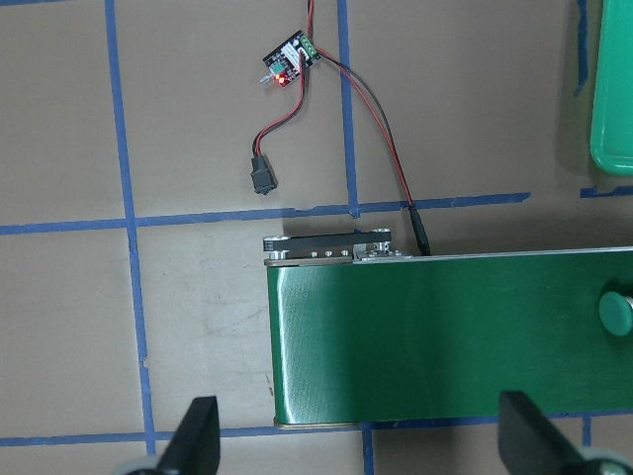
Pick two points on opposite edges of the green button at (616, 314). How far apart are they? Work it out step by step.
Actual size ≈ 3.8 cm
Edges: (616, 293), (616, 334)
Size in pixels = 334 − 293 = 41 px
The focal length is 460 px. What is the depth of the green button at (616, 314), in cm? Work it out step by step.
Distance = focal length × actual size ÷ size in pixels = 460 × 3.8 ÷ 41 = 42.6 cm
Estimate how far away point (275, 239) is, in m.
0.42
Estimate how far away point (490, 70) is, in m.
0.47
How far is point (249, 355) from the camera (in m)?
0.50
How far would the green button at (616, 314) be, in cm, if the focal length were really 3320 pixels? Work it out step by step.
Distance = focal length × actual size ÷ size in pixels = 3320 × 3.8 ÷ 41 = 307.7 cm
